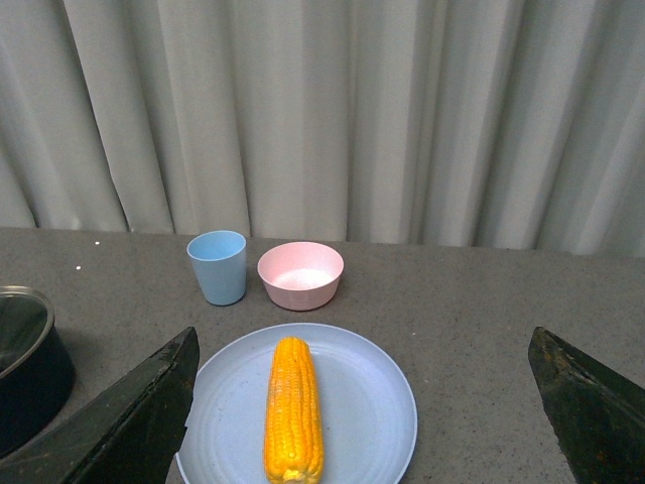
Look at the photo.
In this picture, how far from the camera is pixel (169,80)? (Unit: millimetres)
The z-distance from the camera to pixel (169,80) is 581 millimetres.
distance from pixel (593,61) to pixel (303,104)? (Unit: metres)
The vector from pixel (593,61) to pixel (303,104) has a length of 0.411 metres.
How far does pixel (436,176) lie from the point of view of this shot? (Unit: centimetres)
Relative to the camera, pixel (436,176) sits at a depth of 67.4 centimetres.
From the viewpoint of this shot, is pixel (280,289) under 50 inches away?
yep
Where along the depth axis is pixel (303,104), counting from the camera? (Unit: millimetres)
The camera sees pixel (303,104) at a depth of 582 millimetres.
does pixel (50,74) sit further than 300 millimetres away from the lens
yep
